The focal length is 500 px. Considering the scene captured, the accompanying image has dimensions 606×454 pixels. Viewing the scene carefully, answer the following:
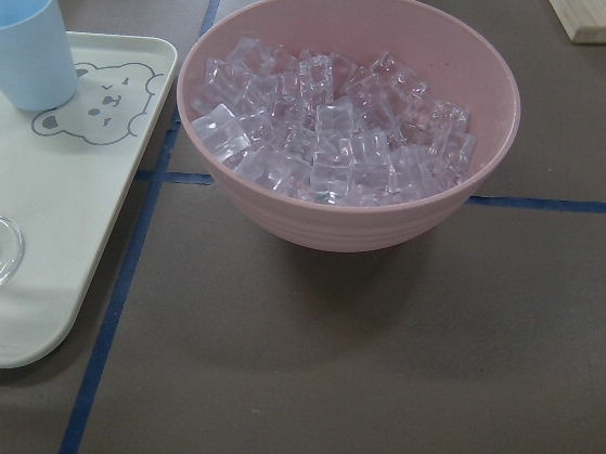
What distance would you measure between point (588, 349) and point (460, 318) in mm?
77

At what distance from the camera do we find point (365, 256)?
0.34 metres

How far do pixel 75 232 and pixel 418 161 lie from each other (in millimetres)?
234

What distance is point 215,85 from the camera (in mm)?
305

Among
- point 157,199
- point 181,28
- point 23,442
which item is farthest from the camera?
point 181,28

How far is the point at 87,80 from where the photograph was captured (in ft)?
1.45

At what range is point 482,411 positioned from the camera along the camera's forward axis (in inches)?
11.04

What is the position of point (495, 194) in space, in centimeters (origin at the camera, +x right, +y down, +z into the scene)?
(14.3, -2.4, 37.3)

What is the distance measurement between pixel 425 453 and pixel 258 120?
0.685ft

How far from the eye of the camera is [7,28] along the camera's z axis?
1.158ft

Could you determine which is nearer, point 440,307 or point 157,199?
point 440,307

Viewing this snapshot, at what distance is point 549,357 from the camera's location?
300 mm

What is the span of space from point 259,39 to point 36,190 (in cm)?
19.5

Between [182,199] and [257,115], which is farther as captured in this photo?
[182,199]

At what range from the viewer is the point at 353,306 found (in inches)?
12.52

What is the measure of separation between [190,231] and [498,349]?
0.21 m

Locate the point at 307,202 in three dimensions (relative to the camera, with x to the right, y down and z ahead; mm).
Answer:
(2, -12, 246)

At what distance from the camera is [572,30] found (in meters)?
0.48

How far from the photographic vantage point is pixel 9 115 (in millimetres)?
415

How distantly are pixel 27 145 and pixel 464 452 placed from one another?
37.5 cm

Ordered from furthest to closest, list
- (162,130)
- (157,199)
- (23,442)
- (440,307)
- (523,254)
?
(162,130), (157,199), (523,254), (440,307), (23,442)

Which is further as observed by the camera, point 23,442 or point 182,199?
point 182,199

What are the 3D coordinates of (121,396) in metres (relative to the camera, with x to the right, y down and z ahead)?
(-0.102, 0.095, 0.284)
